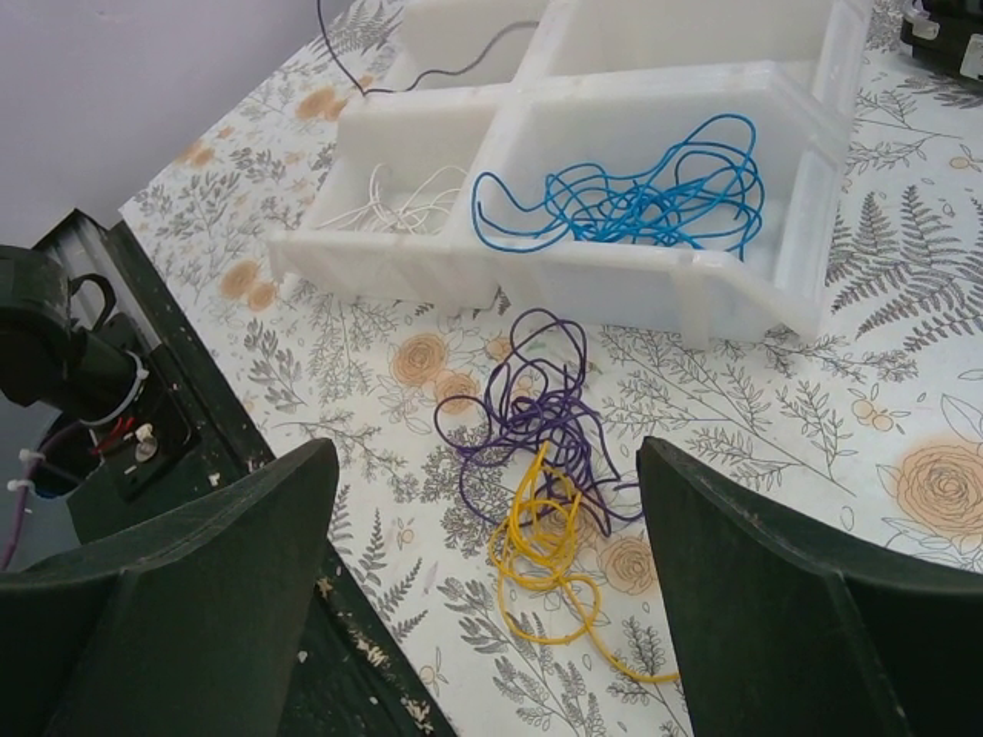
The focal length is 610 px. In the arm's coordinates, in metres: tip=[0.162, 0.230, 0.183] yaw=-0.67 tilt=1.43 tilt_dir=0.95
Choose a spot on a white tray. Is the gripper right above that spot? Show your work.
White tray: pixel (605, 85)
Going straight down, the gripper lands at: (620, 591)
Error right in the image: about 0.037 m, after correcting for the viewing angle (in raw pixels, the point is left of the landing spot)
Error up in the image: about 0.255 m
Image right, in the arm's axes = (cos(yaw), sin(yaw)) = (cos(-0.67), sin(-0.67)) = (0.784, -0.621)
Image up, in the arm's axes = (-sin(yaw), cos(yaw)) = (0.621, 0.784)
Move = error right * image right + error up * image up = 0.037 * (0.784, -0.621) + 0.255 * (0.621, 0.784) = (0.187, 0.177) m
New position = tip + move = (0.162, 0.230) + (0.187, 0.177) = (0.349, 0.407) m
Length of the move = sqrt(0.187^2 + 0.177^2) = 0.257 m
Lined up (within 0.02 m)? 0.257 >= 0.02, so no
